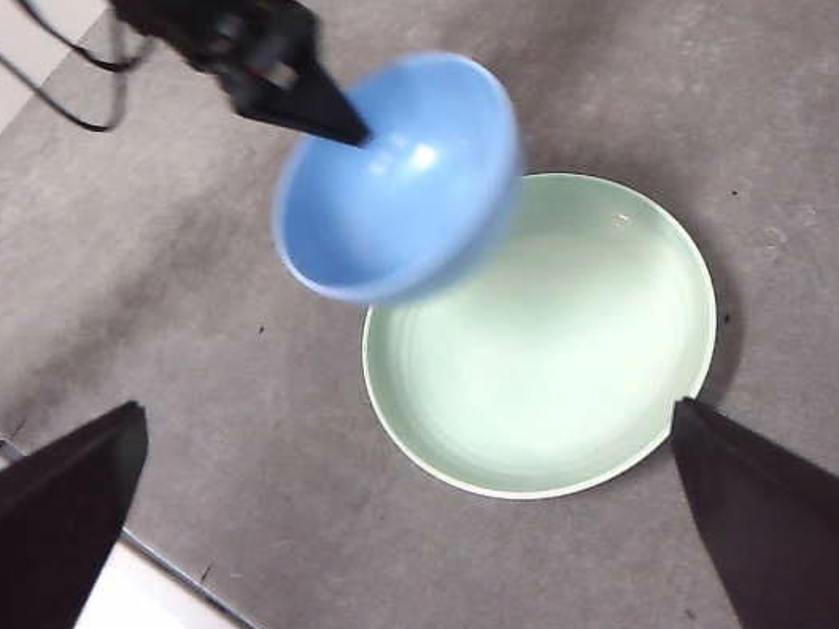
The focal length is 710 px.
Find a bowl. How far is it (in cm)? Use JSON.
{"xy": [396, 181], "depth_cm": 41.6}
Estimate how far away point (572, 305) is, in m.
0.417
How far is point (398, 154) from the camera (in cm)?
41.6
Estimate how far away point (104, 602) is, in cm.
43.4
